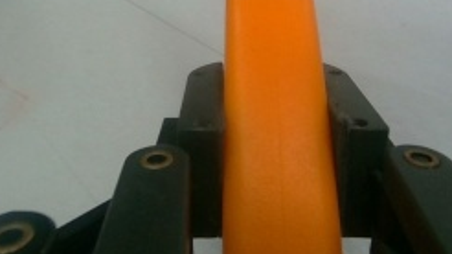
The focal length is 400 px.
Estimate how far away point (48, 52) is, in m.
0.25
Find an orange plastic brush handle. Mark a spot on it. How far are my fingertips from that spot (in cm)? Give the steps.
Where the fingertips would meet: at (260, 96), depth ≈ 11.2 cm
Orange plastic brush handle: at (282, 225), depth ≈ 7.3 cm
Ahead = object depth - fingertip depth = 7.3 - 11.2 = -3.9 cm
Right of the fingertips ≈ 0.1 cm
Down from the fingertips ≈ 2.1 cm
Distance = sqrt(ahead^2 + right^2 + down^2) = sqrt((-3.9)^2 + 0.1^2 + 2.1^2) = 4.4 cm
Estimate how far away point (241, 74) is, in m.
0.09
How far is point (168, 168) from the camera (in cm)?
6.9
